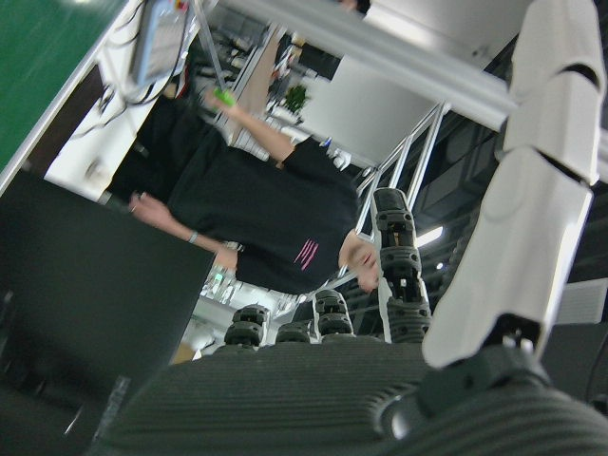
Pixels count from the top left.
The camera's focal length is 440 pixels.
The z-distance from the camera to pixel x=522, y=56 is 12 centimeters.
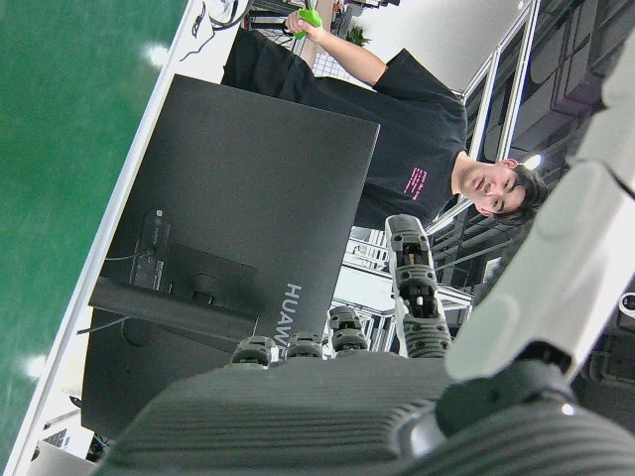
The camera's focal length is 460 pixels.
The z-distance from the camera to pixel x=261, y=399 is 9 centimeters.
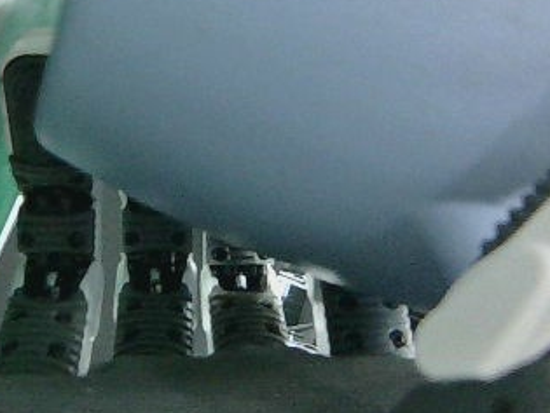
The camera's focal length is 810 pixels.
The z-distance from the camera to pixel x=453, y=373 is 8 centimeters.
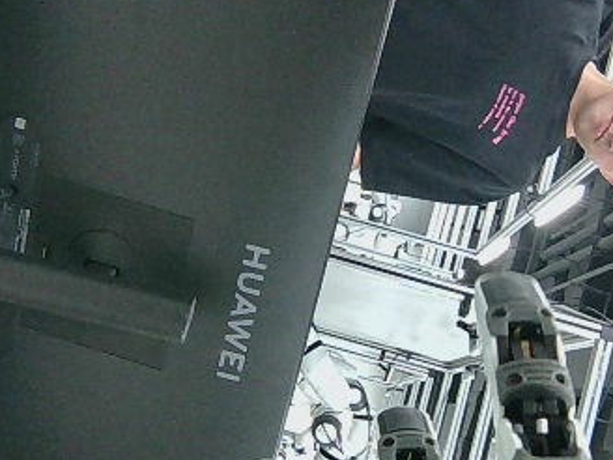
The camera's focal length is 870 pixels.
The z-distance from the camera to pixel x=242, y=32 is 62 centimeters.
